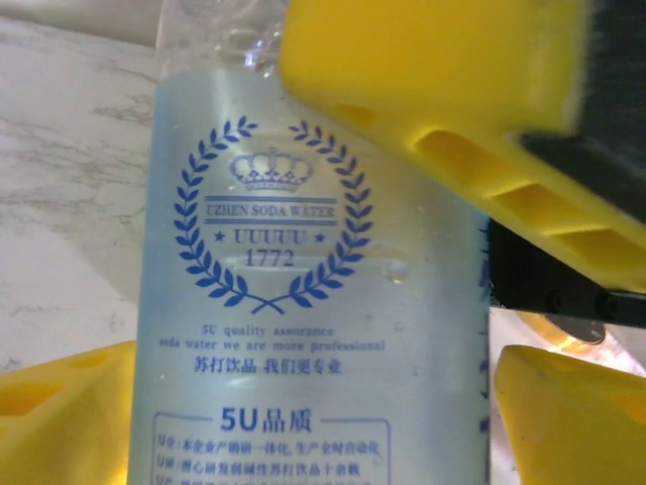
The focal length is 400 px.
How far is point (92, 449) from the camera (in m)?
0.075
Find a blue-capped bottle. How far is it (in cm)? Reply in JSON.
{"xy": [313, 337], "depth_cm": 6.4}
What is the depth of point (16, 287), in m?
0.245
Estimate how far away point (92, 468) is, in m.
0.075
